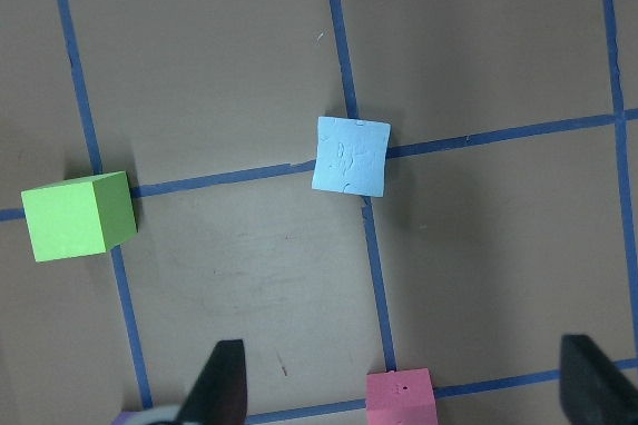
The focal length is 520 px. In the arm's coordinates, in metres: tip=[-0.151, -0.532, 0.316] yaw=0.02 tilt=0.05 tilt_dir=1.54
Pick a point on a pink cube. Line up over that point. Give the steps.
Pink cube: at (399, 397)
Spot straight below the gripper: (374, 203)
Error right in the picture: about 0.019 m
Error up in the picture: about -0.172 m
Picture right, in the arm's axes = (cos(yaw), sin(yaw)) = (cos(0.02), sin(0.02)) = (1.000, 0.020)
Picture up, in the arm's axes = (-sin(yaw), cos(yaw)) = (-0.020, 1.000)
Move = error right * picture right + error up * picture up = 0.019 * (1.000, 0.020) + (-0.172) * (-0.020, 1.000) = (0.022, -0.172) m
New position = tip + move = (-0.151, -0.532) + (0.022, -0.172) = (-0.129, -0.704) m
Distance to move = sqrt(0.022^2 + (-0.172)^2) = 0.173 m
Lined up already (within 0.02 m)? 0.173 >= 0.02, so no
